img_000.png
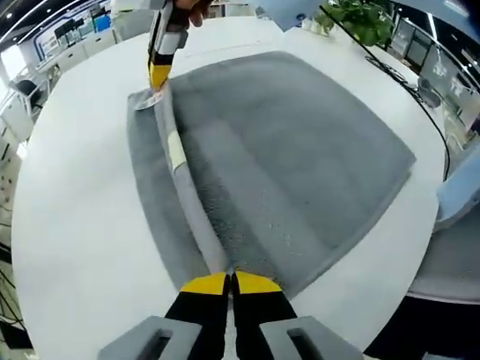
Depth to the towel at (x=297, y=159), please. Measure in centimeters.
Approximately 19.4 cm.
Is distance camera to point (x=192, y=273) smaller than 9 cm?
no
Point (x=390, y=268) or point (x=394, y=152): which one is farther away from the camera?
Point (x=394, y=152) is the more distant one.
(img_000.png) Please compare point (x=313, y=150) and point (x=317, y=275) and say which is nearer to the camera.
Point (x=317, y=275) sits closer.
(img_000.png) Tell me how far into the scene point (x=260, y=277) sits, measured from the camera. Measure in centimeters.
I'd estimate 9.5 cm.
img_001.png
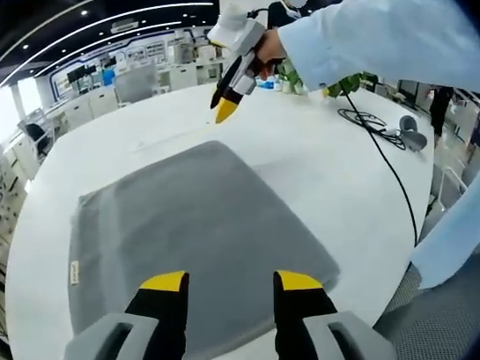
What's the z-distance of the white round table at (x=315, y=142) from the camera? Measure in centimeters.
I'd estimate 44.9 cm.
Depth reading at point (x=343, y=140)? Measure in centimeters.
46.9 cm or so.
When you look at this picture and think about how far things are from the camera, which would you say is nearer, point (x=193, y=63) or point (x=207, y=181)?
Point (x=207, y=181) is closer.
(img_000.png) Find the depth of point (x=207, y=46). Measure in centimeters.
I'd estimate 40.5 cm.
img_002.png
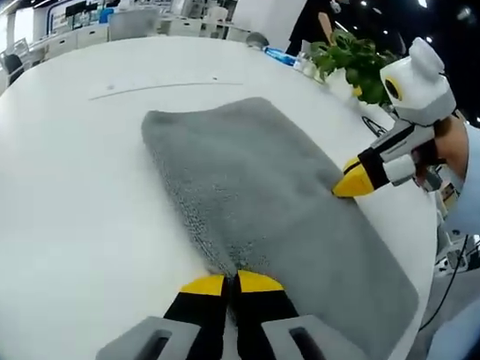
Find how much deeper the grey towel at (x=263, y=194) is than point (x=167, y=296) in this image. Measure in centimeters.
Around 5.2 cm, I think.
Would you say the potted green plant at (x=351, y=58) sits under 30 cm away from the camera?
no
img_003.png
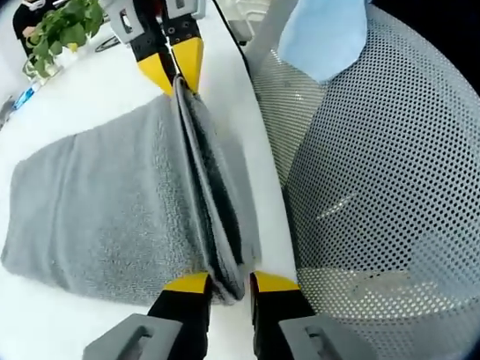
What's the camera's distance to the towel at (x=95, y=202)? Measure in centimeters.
Roughly 14.1 cm.
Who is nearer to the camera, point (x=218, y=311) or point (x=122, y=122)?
Point (x=218, y=311) is nearer the lens.
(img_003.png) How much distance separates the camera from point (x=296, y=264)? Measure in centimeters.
Roughly 13.2 cm.
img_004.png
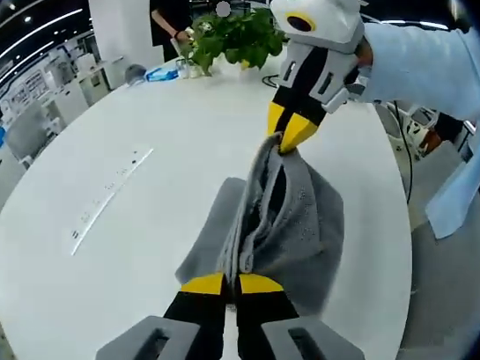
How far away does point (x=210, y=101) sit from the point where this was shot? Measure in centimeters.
52.6 cm, roughly.
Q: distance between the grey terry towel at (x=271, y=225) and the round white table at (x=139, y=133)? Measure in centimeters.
Somewhere around 43.8 cm.
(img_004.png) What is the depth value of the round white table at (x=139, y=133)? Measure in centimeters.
Depth: 43.3 cm.
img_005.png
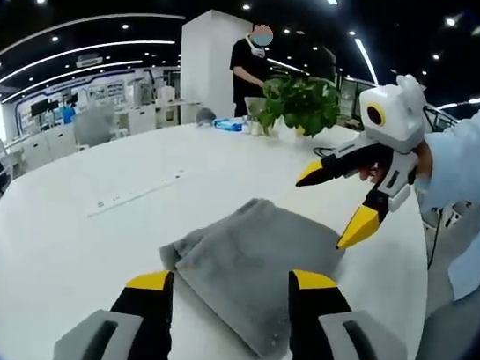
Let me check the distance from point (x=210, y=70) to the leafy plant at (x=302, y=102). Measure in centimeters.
Around 292.3 cm, point to point.
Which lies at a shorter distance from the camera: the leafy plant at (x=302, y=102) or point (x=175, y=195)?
Point (x=175, y=195) is nearer.
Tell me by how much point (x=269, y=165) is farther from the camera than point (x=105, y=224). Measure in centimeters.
27.9 cm farther.
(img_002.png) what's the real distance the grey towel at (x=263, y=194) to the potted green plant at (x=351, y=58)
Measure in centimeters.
roughly 63.0 cm
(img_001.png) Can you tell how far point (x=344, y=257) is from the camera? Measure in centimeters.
21.1 cm from the camera.
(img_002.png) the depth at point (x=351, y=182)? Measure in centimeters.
Somewhere near 16.4 cm.
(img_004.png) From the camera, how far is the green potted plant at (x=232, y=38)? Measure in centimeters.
It's 50.1 cm away.
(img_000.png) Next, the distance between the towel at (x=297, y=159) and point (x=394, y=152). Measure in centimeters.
Looks like 19.0 cm.
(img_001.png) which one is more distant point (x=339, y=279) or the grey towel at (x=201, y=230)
My answer is the grey towel at (x=201, y=230).
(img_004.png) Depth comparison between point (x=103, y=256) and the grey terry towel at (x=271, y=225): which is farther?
Farther: point (x=103, y=256)
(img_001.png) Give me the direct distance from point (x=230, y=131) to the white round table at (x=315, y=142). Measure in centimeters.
Looks like 22.7 cm.
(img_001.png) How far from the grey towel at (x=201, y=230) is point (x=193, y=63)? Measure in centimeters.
My estimate is 298.5 cm.
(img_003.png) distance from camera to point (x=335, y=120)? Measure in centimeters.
Depth: 13.6 cm.
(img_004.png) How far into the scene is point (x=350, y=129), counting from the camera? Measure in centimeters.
44.2 cm or so.
